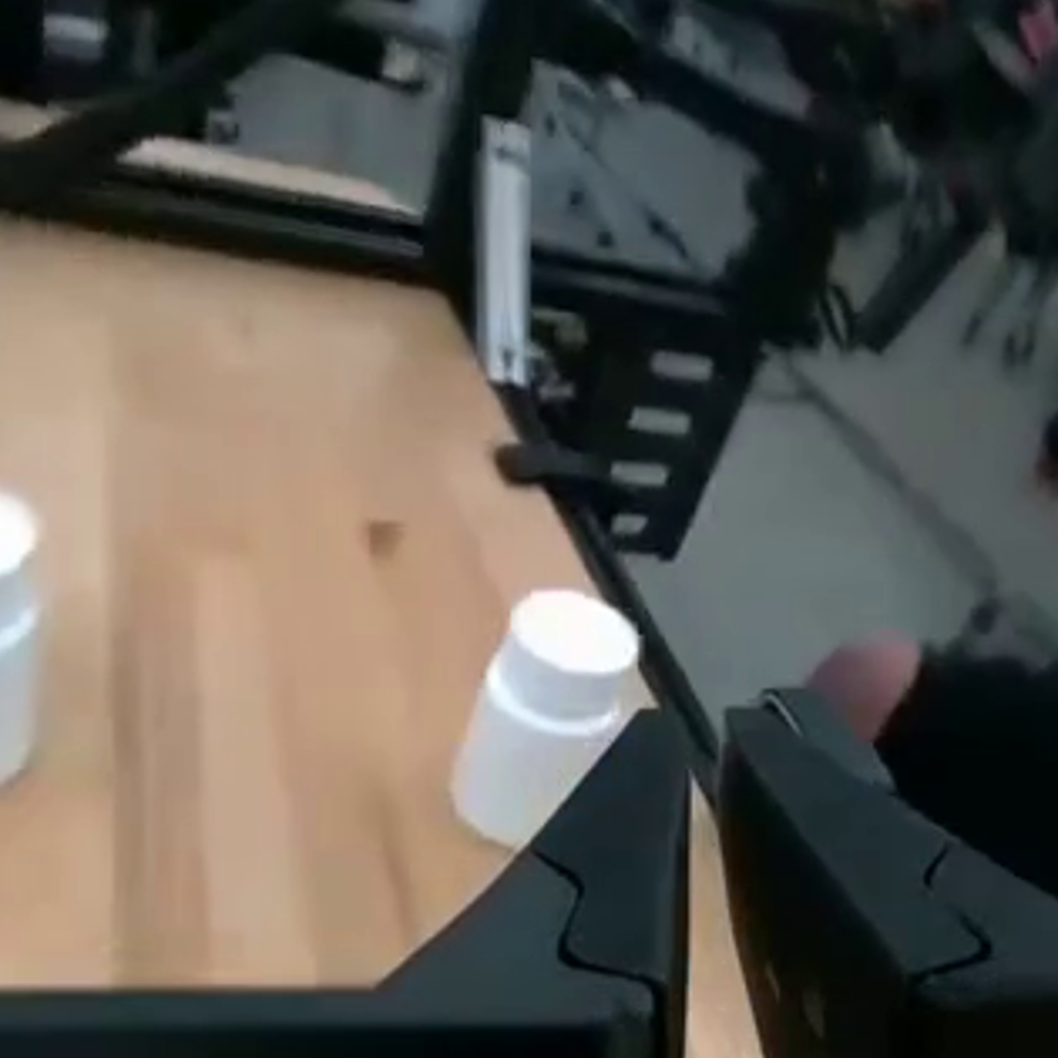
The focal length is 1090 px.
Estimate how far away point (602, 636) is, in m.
0.307
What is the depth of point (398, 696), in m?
0.365
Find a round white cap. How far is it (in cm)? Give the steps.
Location: (565, 656)
Endpoints: (508, 629), (621, 681)
Size in pixels = sqrt((621 - 508)^2 + (681 - 629)^2) = 124 px
Actual size: about 3.4 cm
Depth = focal length * actual size / size in pixels = 1090 * 3.4 / 124 = 29.9 cm
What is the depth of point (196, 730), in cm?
32.7
